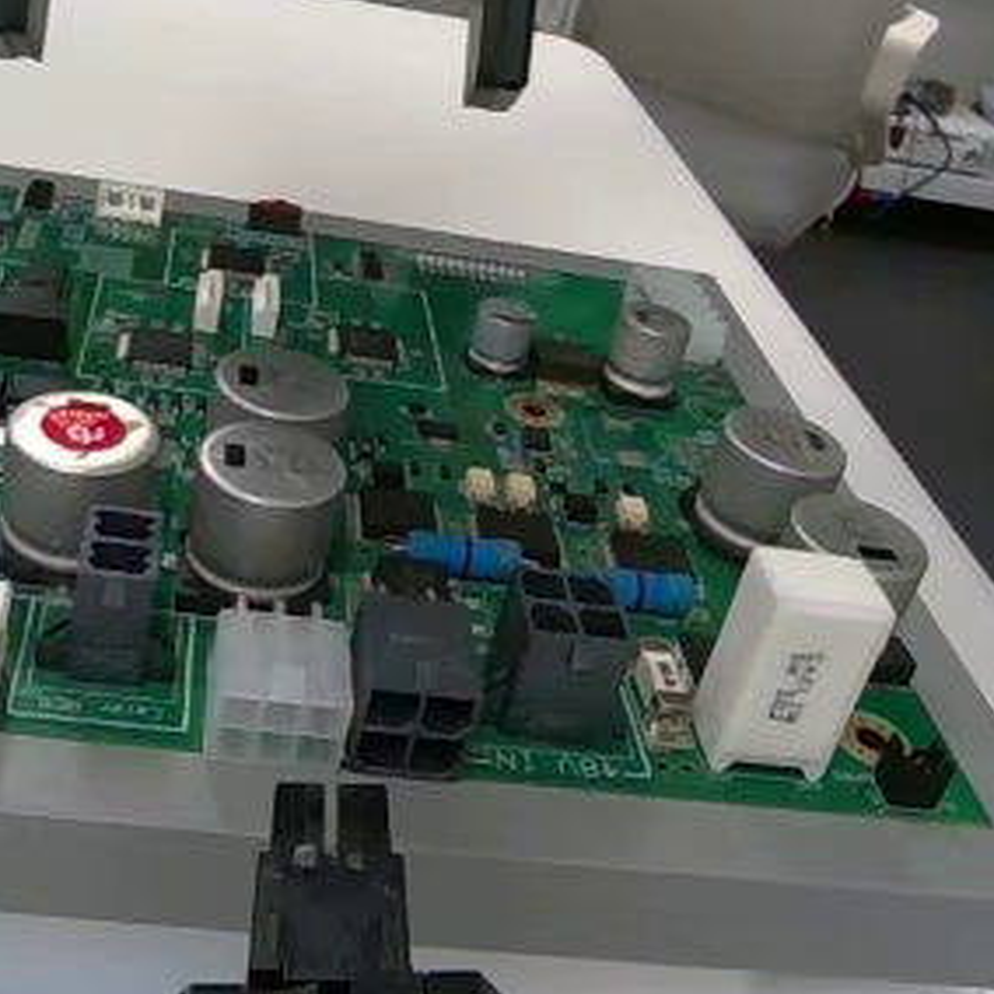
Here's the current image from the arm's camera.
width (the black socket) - 1.3 cm
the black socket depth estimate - 14.1 cm
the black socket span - 1.9 cm
